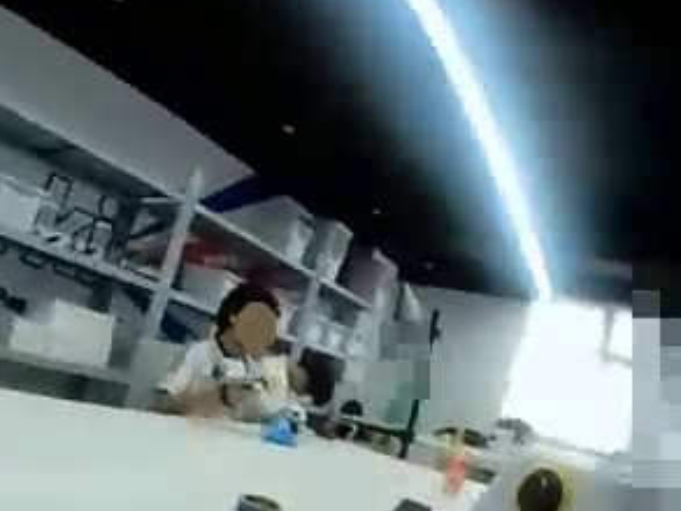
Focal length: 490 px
Looking through the camera, the point at 649,263 is about 385cm away.
The distance from the camera to the point at 40,300 is 235cm.
Measured from the camera, the farther of the point at 517,321 and the point at 366,458 is the point at 517,321.
Out of the point at 119,326 and the point at 368,293, closest to the camera is the point at 119,326.
The distance between the lens and the point at 589,326 is 459cm.
